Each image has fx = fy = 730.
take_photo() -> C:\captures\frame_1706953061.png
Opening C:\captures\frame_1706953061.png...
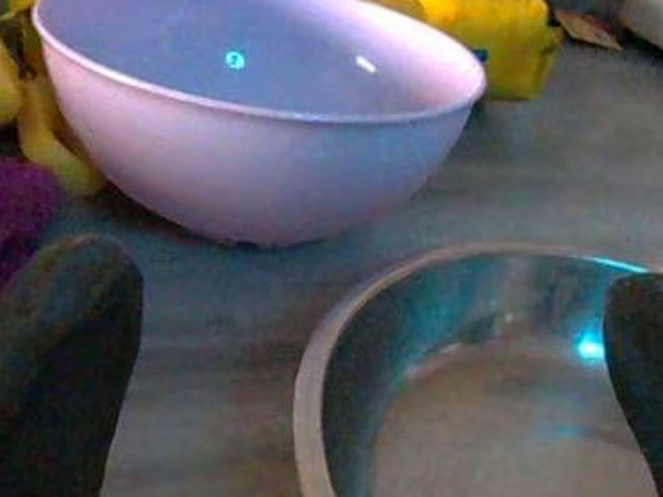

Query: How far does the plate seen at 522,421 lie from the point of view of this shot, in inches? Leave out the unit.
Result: 7.3
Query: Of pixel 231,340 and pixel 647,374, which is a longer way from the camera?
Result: pixel 231,340
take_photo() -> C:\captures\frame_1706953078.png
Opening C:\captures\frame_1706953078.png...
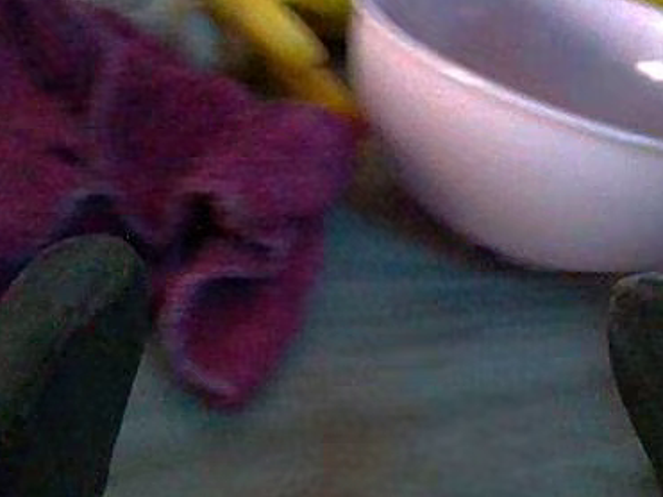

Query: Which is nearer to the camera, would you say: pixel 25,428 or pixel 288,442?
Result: pixel 25,428
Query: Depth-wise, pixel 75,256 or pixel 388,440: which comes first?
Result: pixel 75,256
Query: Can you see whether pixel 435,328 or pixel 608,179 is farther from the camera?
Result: pixel 435,328
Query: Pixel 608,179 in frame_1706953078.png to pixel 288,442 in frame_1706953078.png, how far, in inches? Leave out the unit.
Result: 3.6
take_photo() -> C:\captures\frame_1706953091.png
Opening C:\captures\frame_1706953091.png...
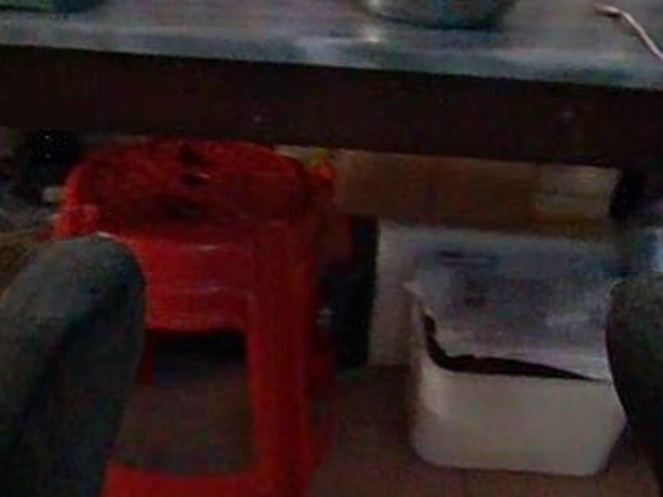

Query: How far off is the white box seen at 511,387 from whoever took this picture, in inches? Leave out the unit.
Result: 39.0
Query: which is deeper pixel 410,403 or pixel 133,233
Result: pixel 410,403
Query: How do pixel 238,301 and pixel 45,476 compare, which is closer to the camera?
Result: pixel 45,476
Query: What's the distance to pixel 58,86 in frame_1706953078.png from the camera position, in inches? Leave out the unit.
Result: 7.1
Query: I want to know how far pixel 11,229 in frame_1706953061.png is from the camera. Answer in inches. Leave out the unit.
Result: 7.4
